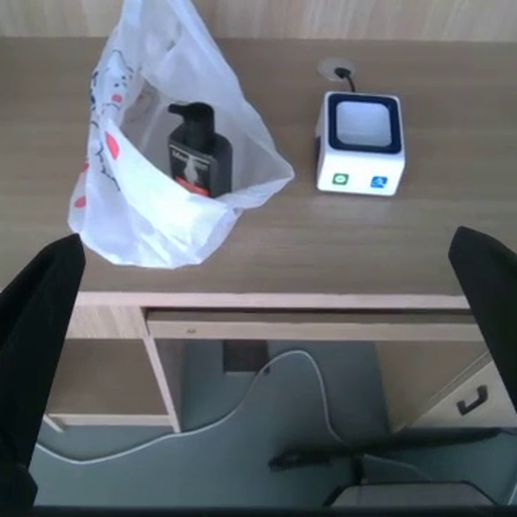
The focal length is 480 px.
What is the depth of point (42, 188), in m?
0.60
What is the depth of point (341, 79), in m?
0.72
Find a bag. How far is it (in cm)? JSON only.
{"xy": [152, 224], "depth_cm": 47.1}
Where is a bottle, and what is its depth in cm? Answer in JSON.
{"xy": [200, 148], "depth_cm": 48.8}
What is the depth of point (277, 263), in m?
0.53
